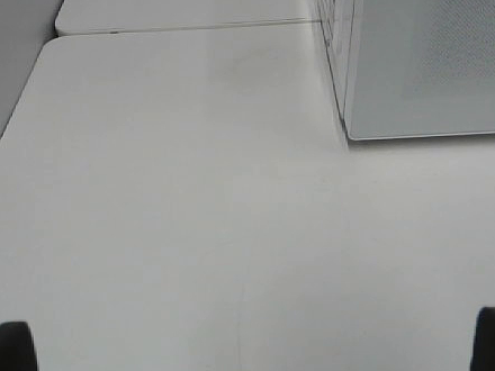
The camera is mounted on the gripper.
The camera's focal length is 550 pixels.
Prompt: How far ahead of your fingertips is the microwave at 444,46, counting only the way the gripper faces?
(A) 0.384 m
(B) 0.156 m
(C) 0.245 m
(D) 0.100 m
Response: A

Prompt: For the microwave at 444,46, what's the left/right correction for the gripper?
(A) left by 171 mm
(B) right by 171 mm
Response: B

